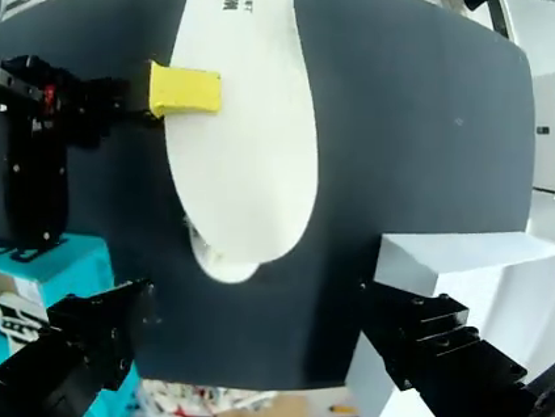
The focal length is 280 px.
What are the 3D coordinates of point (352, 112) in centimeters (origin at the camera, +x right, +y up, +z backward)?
(10.0, 12.4, -33.9)

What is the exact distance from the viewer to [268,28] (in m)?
0.138

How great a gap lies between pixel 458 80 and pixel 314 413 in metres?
1.793

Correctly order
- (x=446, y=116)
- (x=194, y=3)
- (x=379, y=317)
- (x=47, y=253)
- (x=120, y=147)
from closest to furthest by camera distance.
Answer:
1. (x=379, y=317)
2. (x=194, y=3)
3. (x=47, y=253)
4. (x=120, y=147)
5. (x=446, y=116)

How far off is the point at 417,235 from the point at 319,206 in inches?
6.47

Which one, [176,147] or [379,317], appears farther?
[176,147]

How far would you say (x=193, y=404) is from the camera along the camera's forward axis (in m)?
1.095

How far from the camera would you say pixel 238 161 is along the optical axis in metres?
0.142

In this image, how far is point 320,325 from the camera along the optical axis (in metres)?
0.399

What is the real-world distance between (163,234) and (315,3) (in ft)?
1.257

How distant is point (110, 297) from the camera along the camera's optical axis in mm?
76

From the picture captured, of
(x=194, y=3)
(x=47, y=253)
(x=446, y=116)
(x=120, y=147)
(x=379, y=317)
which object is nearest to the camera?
(x=379, y=317)

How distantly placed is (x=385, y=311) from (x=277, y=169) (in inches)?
3.56

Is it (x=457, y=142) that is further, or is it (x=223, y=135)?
(x=457, y=142)

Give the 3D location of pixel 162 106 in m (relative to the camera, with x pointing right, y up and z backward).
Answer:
(-0.054, 0.048, -0.117)

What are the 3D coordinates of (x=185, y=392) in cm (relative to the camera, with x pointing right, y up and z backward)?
(-41.9, -90.4, -107.4)

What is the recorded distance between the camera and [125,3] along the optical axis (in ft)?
0.901

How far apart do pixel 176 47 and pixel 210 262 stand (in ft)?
0.756

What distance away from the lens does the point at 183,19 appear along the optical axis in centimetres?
13.0

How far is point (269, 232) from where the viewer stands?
149mm

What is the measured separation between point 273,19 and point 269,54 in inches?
1.04

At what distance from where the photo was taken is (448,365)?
0.170 ft

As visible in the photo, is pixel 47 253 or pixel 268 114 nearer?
pixel 268 114
